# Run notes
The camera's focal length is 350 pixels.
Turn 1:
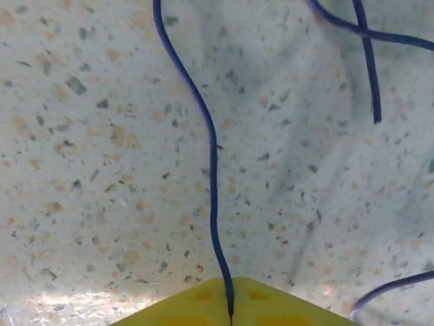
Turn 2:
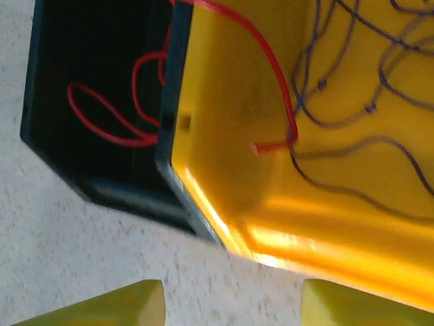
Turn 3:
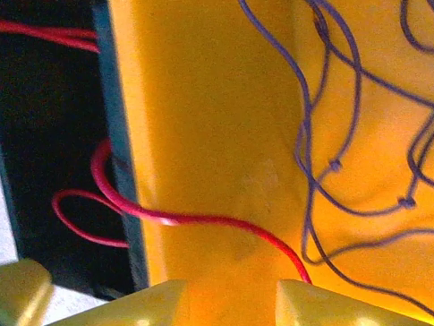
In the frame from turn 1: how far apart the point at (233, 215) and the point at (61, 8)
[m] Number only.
0.067

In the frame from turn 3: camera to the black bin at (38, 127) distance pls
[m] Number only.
0.185

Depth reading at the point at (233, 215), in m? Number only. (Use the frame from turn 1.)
0.096

